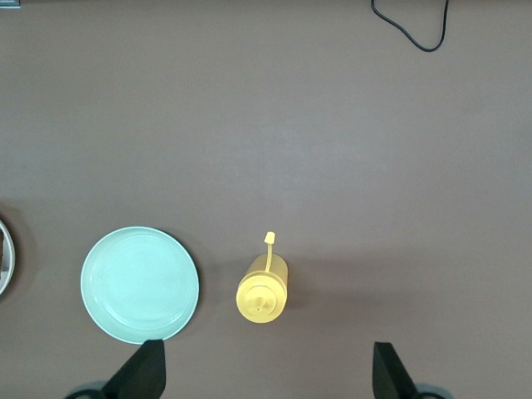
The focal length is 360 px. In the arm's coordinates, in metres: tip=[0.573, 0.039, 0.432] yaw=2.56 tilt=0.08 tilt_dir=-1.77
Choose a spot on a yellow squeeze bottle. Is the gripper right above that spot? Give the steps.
Yellow squeeze bottle: pixel (261, 293)
Going straight down, the gripper lands at: (294, 246)
Error right in the image: about -0.037 m
Error up in the image: about -0.039 m
Image right, in the arm's axes = (cos(yaw), sin(yaw)) = (cos(2.56), sin(2.56)) = (-0.836, 0.549)
Image up, in the arm's axes = (-sin(yaw), cos(yaw)) = (-0.549, -0.836)
Move = error right * image right + error up * image up = -0.037 * (-0.836, 0.549) + (-0.039) * (-0.549, -0.836) = (0.052, 0.012) m
Goal = tip + move = (0.573, 0.039) + (0.052, 0.012) = (0.625, 0.051) m
Length of the move = sqrt(0.052^2 + 0.012^2) = 0.053 m
Lined up (within 0.02 m)? 0.053 >= 0.02, so no
